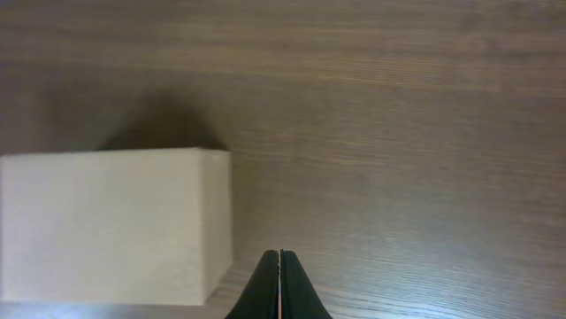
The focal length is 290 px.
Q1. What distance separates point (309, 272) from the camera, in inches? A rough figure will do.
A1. About 13 in

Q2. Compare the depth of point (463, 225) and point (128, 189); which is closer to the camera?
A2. Point (128, 189)

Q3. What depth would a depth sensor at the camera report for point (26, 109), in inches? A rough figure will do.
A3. About 15 in

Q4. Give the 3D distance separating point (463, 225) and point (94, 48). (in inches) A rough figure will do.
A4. About 20 in

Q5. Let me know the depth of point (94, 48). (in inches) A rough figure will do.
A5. About 15 in

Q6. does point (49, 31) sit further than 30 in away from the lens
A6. No

